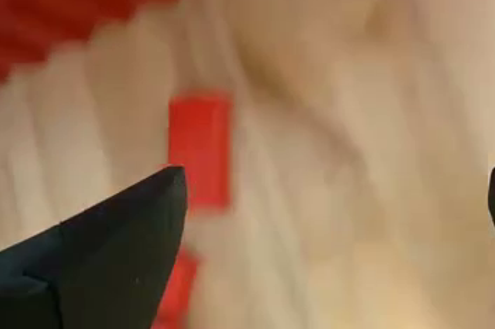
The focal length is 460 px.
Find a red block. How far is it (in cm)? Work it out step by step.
Position in the image: (198, 111)
Edges: (199, 94), (199, 210)
Size in pixels = 210 − 94 = 116 px
Physical size ≈ 5.9 cm
Distance = focal length × physical size / size in pixels = 460 × 5.9 / 116 = 23.4 cm
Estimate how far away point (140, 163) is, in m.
0.253
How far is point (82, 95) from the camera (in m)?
0.270
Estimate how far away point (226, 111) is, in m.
0.238
